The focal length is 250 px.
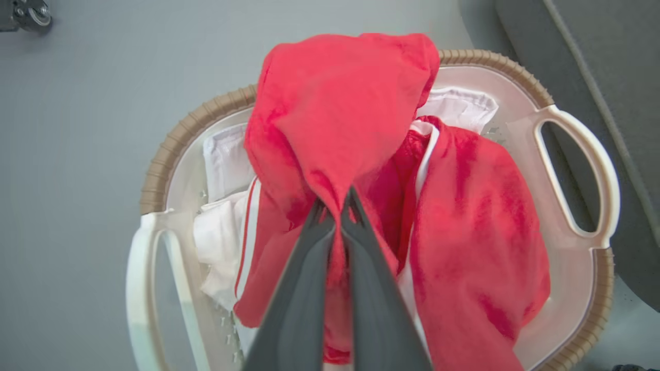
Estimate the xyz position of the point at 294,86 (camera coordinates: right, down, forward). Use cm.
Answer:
(-2.0, -4.9, 13.5)

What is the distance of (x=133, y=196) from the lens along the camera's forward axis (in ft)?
0.876

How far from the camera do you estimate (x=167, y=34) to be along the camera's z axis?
302 mm

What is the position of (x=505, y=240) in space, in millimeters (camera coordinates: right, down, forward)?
(118, 44, 168)

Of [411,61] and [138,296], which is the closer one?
[138,296]

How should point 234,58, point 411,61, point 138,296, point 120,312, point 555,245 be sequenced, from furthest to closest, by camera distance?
1. point 234,58
2. point 120,312
3. point 555,245
4. point 411,61
5. point 138,296

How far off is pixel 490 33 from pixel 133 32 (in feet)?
1.667

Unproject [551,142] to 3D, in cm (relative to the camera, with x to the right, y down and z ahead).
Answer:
(32.3, -4.9, 35.9)

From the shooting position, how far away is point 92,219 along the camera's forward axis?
256 millimetres

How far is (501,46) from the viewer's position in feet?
1.280

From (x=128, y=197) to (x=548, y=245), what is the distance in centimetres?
41.4

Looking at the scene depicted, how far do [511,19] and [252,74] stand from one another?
360 millimetres

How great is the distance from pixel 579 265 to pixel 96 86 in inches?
20.05

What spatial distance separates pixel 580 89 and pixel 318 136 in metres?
0.350

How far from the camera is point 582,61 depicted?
0.861ft

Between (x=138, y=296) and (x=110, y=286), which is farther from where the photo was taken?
(x=110, y=286)

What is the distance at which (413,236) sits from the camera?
15.1 cm

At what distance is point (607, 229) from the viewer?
17.5cm

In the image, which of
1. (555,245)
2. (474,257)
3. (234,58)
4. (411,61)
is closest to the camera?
(474,257)

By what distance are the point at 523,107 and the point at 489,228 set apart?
11.2 centimetres

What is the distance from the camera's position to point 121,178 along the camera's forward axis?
268 millimetres

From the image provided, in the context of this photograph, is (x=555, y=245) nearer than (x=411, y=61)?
No

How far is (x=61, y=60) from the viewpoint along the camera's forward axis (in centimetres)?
27.5
